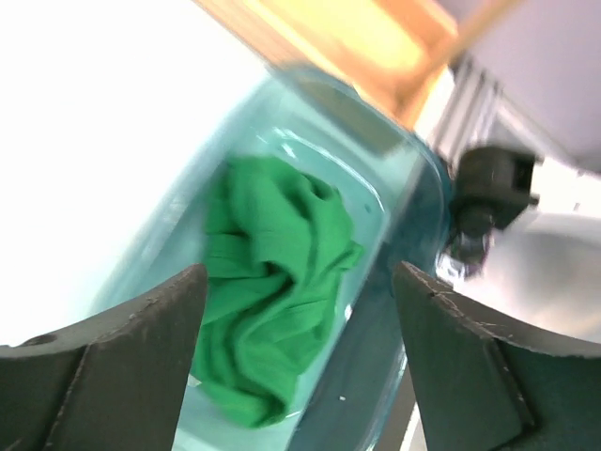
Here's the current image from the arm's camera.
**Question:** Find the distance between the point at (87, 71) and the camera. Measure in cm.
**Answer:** Along the camera's viewing axis, the point at (87, 71) is 38 centimeters out.

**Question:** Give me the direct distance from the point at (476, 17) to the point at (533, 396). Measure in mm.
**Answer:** The actual distance between the point at (476, 17) and the point at (533, 396) is close to 456 millimeters.

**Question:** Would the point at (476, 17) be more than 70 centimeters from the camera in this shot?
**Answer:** no

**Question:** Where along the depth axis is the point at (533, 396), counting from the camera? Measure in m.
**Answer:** Relative to the camera, the point at (533, 396) sits at a depth of 0.06 meters.

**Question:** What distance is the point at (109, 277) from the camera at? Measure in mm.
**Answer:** The distance from the camera to the point at (109, 277) is 339 millimeters.

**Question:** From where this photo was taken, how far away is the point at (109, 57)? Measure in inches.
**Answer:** Relative to the camera, the point at (109, 57) sits at a depth of 15 inches.

